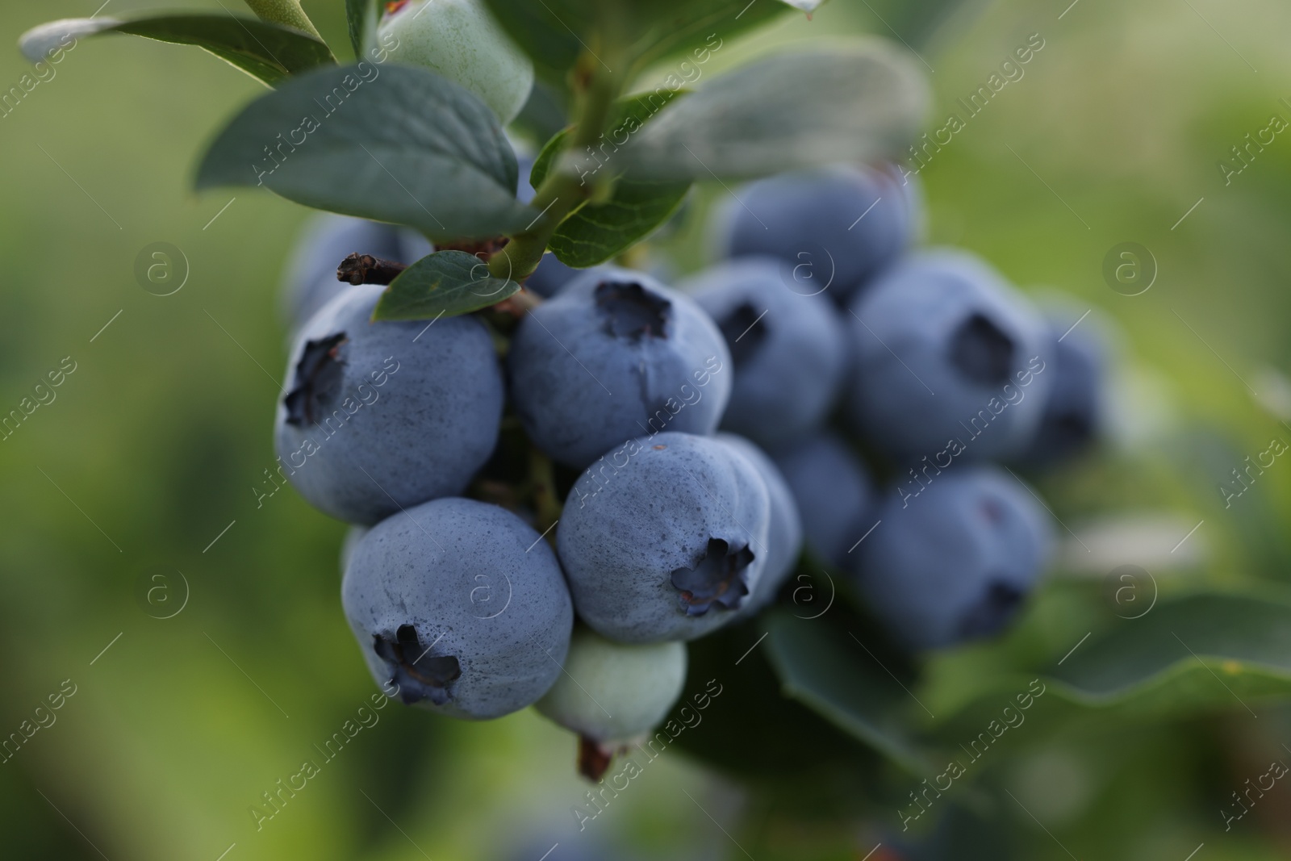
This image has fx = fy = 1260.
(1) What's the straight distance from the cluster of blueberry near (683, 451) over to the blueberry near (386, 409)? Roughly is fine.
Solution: 2 cm
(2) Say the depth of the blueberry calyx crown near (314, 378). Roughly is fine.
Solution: 9 cm
